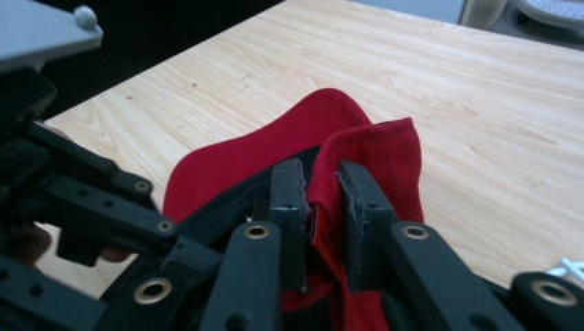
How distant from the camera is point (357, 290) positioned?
0.259 ft

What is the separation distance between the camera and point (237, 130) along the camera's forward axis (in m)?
0.338

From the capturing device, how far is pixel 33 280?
3.53 inches

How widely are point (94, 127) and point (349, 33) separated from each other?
1.256ft

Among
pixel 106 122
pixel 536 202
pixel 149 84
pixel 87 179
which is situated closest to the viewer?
pixel 87 179

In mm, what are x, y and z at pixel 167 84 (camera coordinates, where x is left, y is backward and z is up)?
(175, -420, 113)

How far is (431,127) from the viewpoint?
12.08 inches

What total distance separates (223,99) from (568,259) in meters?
0.360

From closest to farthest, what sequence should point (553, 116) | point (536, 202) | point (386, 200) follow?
point (386, 200)
point (536, 202)
point (553, 116)

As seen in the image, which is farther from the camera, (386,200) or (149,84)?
(149,84)

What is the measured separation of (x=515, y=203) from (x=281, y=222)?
24.6cm

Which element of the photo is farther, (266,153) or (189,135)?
(189,135)

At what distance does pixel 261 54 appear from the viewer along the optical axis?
1.479ft

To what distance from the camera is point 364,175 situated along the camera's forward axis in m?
0.095

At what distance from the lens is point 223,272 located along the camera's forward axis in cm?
5.6

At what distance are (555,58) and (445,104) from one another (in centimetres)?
16.9

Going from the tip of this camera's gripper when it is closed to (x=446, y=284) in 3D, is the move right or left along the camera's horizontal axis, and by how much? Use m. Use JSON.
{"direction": "right", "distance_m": 0.019}

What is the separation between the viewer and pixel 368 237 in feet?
0.248

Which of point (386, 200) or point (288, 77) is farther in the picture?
point (288, 77)

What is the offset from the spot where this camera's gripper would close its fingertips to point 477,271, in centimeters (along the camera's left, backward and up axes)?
(-12.1, -9.5, -6.7)

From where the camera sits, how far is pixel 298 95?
370 mm

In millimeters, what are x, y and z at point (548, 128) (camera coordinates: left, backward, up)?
(-250, -288, 35)

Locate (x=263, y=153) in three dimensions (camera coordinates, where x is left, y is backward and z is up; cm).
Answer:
(2.6, -28.4, 1.1)

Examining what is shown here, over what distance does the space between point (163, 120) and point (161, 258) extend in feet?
0.945

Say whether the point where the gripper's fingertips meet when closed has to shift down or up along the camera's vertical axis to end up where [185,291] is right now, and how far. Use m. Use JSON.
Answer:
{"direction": "down", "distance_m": 0.017}

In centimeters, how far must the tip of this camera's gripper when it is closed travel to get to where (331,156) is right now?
1.2

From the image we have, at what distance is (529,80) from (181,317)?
43.0 centimetres
